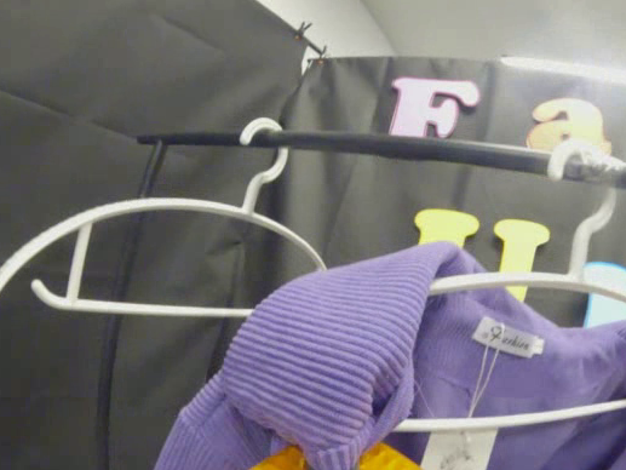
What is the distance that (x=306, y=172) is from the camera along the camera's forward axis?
1.091m

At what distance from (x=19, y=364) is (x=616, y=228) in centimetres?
143.7

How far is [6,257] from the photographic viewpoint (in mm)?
652

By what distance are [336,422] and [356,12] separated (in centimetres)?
259.3

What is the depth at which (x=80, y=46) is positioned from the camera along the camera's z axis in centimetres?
72.4

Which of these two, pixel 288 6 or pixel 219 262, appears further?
pixel 288 6

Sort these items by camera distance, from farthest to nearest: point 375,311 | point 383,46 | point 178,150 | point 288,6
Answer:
point 383,46
point 288,6
point 178,150
point 375,311

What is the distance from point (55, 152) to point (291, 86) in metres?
0.846

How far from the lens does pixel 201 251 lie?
3.445 ft

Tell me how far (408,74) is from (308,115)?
367 millimetres

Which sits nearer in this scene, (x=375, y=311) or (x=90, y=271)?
(x=375, y=311)

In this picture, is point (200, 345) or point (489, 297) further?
point (200, 345)

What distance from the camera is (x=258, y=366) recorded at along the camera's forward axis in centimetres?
11.9

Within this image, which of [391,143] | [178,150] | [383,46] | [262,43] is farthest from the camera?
[383,46]

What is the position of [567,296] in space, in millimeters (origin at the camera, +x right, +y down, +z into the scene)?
(573, 155, 727)

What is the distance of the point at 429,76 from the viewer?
1.103 metres

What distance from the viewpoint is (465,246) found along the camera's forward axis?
900mm

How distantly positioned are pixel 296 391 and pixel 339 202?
0.984m

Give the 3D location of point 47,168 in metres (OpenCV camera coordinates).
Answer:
(-0.601, -0.171, 0.717)

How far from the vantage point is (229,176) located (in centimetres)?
110.3

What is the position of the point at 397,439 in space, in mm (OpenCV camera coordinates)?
(41, 114, 162)

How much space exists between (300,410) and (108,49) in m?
1.051

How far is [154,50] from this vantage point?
89.1 cm
